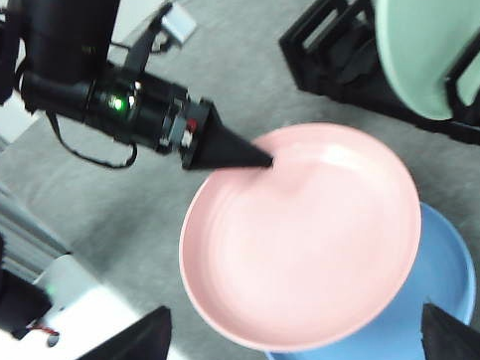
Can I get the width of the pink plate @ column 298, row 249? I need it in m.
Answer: 0.197 metres
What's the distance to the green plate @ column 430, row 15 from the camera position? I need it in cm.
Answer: 43.5 centimetres
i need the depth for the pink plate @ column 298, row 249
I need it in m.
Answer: 0.371 metres
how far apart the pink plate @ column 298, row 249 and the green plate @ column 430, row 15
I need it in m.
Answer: 0.263 metres
